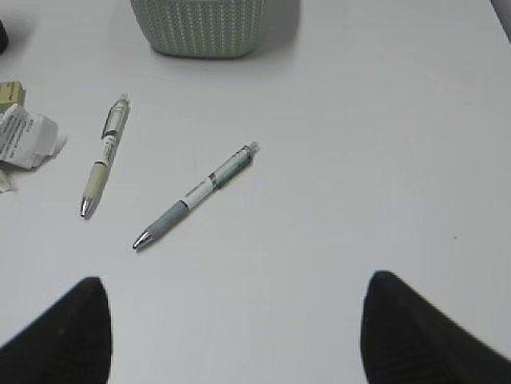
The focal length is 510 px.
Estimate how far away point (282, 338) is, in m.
0.35
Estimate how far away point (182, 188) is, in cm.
42.8
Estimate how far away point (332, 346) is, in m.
0.34
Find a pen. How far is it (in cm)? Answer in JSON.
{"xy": [243, 157], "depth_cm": 43.8}
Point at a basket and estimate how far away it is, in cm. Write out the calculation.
Position in the image: (192, 15)
Opposite edges: (136, 15), (269, 15)
Size in the image = 269 − 136 = 133 px
Real size ≈ 12.9 cm
Distance = focal length × real size ÷ size in the image = 510 × 12.9 ÷ 133 = 49.5 cm
